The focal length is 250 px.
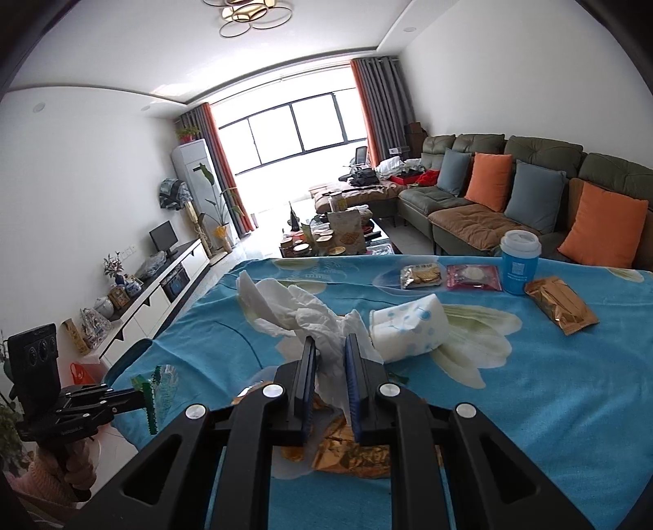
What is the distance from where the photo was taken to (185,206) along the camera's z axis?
286.6 centimetres

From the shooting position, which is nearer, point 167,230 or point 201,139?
point 167,230

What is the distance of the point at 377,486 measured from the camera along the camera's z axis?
0.461ft

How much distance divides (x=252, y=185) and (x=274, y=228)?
70.32 inches

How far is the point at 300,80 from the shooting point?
11.080 ft

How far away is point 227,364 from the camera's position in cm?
30.0

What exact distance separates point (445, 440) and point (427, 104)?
3770mm

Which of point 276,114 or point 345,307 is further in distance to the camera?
point 276,114

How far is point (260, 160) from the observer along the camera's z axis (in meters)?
4.656

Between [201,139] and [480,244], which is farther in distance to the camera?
[201,139]

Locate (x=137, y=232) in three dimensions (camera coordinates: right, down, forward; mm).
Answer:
(-2069, -538, 2093)

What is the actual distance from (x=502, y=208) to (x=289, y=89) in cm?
441.3

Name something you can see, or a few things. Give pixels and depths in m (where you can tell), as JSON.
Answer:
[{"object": "gold packet", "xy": [561, 303]}, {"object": "white dotted tissue pack", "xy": [407, 330], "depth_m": 0.229}, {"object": "crumpled white tissue", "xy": [319, 317], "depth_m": 0.130}, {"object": "sofa", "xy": [544, 155]}, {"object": "blue lidded cup", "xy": [520, 261], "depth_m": 0.249}]

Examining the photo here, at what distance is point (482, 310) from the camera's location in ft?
0.897

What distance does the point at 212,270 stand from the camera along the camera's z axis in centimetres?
293.6

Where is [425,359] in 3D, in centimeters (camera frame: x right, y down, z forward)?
(10.1, 8.1, 24.0)

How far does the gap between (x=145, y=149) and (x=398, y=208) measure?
3221 mm

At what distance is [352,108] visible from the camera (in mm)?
4219
